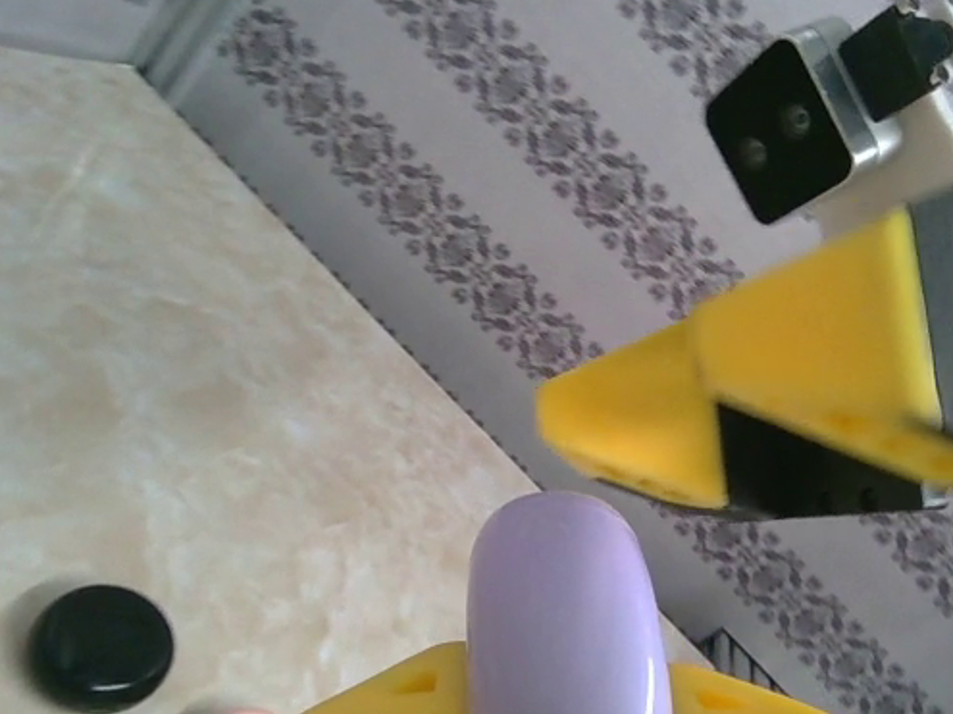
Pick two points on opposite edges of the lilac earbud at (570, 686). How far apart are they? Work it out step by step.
True span ≈ 1.8 cm
Edges: (470, 686), (669, 686)
Span in the image = 669 − 470 = 199 px
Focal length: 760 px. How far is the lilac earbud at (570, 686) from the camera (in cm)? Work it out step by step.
Distance from the camera = focal length × true span / span in the image = 760 × 1.8 / 199 = 6.9 cm
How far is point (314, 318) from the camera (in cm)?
56.4
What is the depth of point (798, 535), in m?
0.688
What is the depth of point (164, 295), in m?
0.454
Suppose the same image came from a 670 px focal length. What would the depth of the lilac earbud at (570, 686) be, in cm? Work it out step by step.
Distance from the camera = focal length × true span / span in the image = 670 × 1.8 / 199 = 6.1 cm
